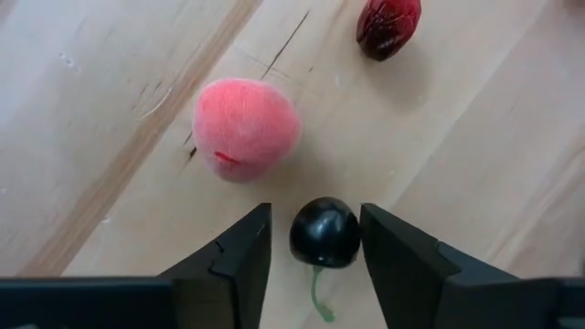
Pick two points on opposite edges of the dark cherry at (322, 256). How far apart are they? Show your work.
Physical size ~ 2.1 cm
Edges: (290, 245), (348, 265)
Apparent size = sqrt((348 - 290)**2 + (265 - 245)**2) = 61 px
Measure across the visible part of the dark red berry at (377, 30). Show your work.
Physical size ~ 1.9 cm
Edges: (356, 30), (415, 30)
Apparent size = 415 - 356 = 59 px
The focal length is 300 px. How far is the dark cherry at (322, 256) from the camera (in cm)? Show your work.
Depth = focal length * physical size / apparent size = 300 * 2.1 / 61 = 10.3 cm
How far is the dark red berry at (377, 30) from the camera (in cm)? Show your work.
Depth = focal length * physical size / apparent size = 300 * 1.9 / 59 = 9.7 cm
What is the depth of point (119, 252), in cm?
11.1
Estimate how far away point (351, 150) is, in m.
0.116
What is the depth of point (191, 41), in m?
0.105
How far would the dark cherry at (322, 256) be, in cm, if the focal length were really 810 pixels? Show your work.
Depth = focal length * physical size / apparent size = 810 * 2.1 / 61 = 27.9 cm
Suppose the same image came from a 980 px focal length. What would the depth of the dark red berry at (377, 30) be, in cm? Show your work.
Depth = focal length * physical size / apparent size = 980 * 1.9 / 59 = 31.6 cm
